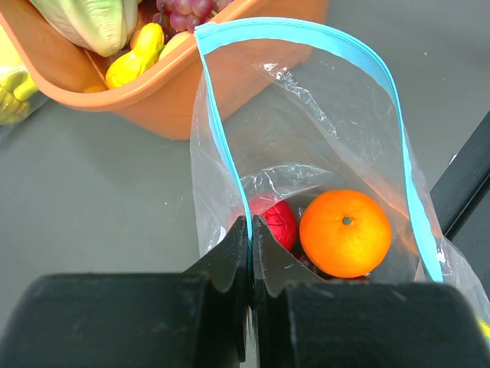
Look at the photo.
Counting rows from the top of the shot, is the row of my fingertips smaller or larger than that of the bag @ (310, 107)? The row number is larger for the fingertips.
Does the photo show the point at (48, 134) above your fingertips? Yes.
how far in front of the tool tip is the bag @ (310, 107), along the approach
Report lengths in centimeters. The fingertips would come level with the bag @ (310, 107) after a forward move of 20.0cm.
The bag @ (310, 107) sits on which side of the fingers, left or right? Relative to the gripper, the bag @ (310, 107) is on the right.
